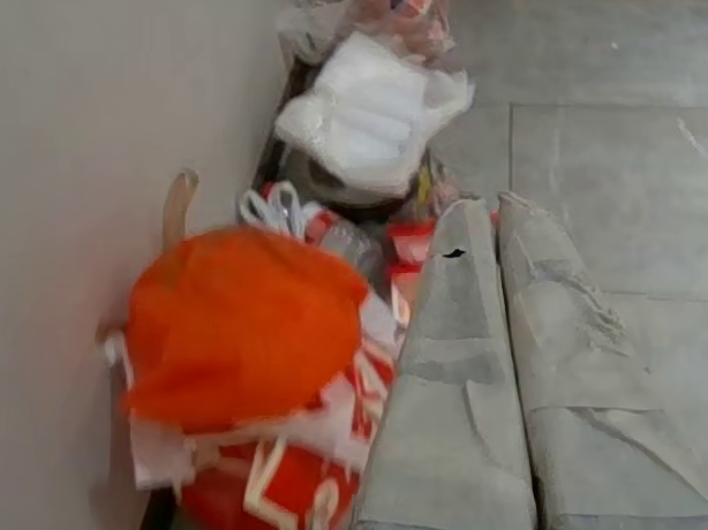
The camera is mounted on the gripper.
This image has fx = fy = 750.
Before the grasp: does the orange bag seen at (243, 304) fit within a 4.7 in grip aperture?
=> no
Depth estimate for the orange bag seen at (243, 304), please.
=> 23.5 in
